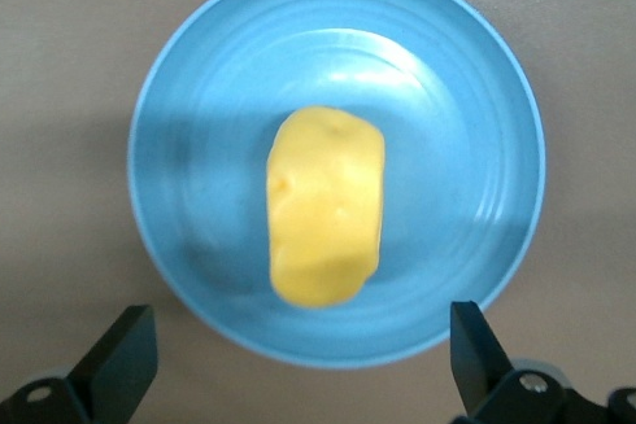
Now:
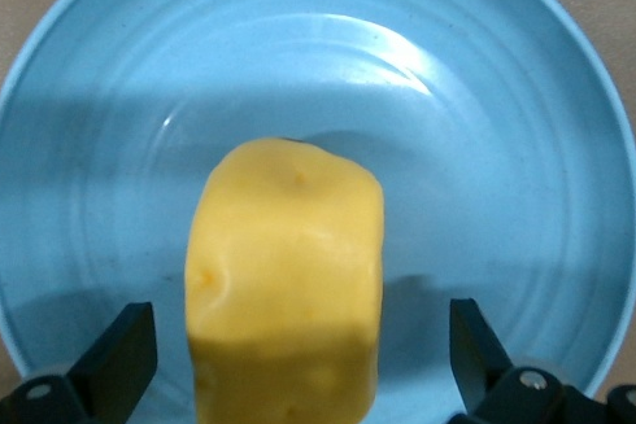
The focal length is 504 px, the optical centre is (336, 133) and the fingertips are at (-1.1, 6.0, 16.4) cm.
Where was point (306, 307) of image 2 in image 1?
[339, 201]
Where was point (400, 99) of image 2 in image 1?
[396, 85]
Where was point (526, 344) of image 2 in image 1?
[466, 259]
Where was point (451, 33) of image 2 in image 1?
[429, 42]
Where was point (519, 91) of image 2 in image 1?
[472, 80]
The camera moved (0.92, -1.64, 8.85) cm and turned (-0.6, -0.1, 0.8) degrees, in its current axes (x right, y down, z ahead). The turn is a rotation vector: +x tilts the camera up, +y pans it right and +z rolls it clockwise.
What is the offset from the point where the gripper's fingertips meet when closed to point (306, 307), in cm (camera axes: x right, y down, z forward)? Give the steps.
Same point in image 1: (339, 201)
Lens distortion: small
Corrected for the turn = (339, 201) rotated by (0.6, 0.1, -0.8) degrees = (341, 196)
Disparity in y = 196 - 307 = -111 px
Pixels from centre = 196 - 133 = 63 px
Depth = (focal length · move down - pixels from centre · move ahead) / disparity = (504 · (-1.64) - 63 · 8.85) / (-111) = (-826.56 - 557.55) / (-111) = -1384.11 / (-111) = 12.5 cm
Right of the camera = (x - centre x) · depth / focal length = (306 - 336) · 12.5 / 504 = -0.7 cm
Down from the camera = (y - centre y) · depth / focal length = (307 - 133) · 12.5 / 504 = 4.3 cm
Offset = (right, down, depth) - fingertips = (-0.7, 4.3, 12.5) - (-1.1, 6.0, 16.4) = (0.4, -1.7, -3.9) cm
Between the fingers? no
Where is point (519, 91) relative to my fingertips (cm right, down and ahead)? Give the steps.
Same point in image 1: (472, 80)
Lens distortion: small
Corrected for the turn = (472, 80) rotated by (0.6, 0.1, -0.8) degrees = (472, 73)
Disparity in x = 472 - 519 = -47 px
Pixels from centre = 472 - 336 = 136 px
Depth = (focal length · move right - pixels from centre · move ahead) / disparity = (504 · 0.92 - 136 · 8.85) / (-47) = (463.68 - 1203.6) / (-47) = -739.92 / (-47) = 15.7 cm
Right of the camera = (x - centre x) · depth / focal length = (519 - 336) · 15.7 / 504 = 5.7 cm
Down from the camera = (y - centre y) · depth / focal length = (91 - 133) · 15.7 / 504 = -1.3 cm
Offset = (right, down, depth) - fingertips = (5.7, -1.3, 15.7) - (-1.1, 6.0, 16.4) = (6.8, -7.3, -0.7) cm
Between the fingers? no
